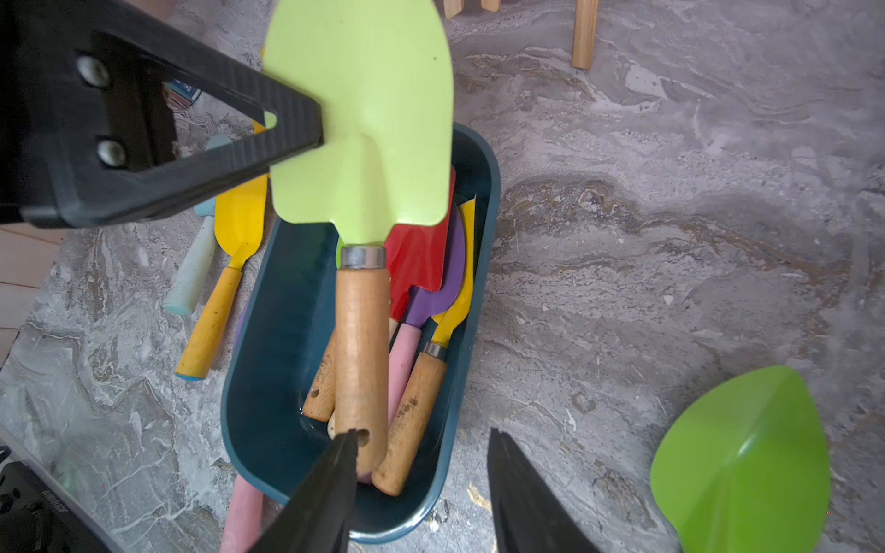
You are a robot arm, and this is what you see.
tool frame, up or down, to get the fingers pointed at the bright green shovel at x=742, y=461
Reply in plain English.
Move down.
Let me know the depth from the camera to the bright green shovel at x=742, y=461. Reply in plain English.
Its depth is about 0.174m.
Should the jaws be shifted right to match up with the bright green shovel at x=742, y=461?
yes
